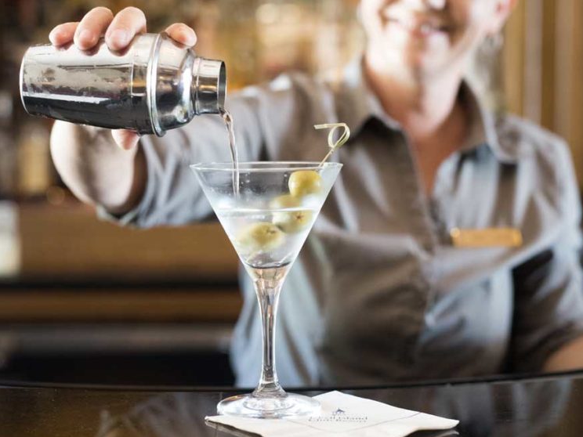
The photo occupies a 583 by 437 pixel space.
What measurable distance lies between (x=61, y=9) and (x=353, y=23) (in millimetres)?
894

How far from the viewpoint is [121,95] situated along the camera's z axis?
961 millimetres

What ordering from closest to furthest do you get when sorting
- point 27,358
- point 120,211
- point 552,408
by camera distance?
point 552,408, point 120,211, point 27,358

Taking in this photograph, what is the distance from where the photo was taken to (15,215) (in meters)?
2.80

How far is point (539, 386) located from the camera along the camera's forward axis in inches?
41.6

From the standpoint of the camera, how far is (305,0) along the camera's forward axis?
3042mm

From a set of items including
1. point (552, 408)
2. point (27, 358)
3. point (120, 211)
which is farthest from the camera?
point (27, 358)

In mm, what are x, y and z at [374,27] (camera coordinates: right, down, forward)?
(129, -299, 1578)

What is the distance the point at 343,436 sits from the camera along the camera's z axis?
85 centimetres

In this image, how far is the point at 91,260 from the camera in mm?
2844

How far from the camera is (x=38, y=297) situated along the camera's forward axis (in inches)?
106

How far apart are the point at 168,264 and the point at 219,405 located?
1916 millimetres

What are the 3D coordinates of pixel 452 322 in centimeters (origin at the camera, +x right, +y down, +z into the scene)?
(24, 15, 149)

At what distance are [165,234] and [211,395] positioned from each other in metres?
1.86

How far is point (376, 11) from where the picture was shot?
5.10ft

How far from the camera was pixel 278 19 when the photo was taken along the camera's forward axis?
3048 millimetres

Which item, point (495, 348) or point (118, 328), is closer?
point (495, 348)

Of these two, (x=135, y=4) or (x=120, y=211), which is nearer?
(x=120, y=211)

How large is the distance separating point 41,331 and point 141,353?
28 cm

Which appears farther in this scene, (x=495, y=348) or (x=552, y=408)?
(x=495, y=348)

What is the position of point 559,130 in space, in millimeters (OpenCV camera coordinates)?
(742, -244, 2808)

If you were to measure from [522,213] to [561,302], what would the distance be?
0.15 m

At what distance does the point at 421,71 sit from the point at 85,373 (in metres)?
1.55
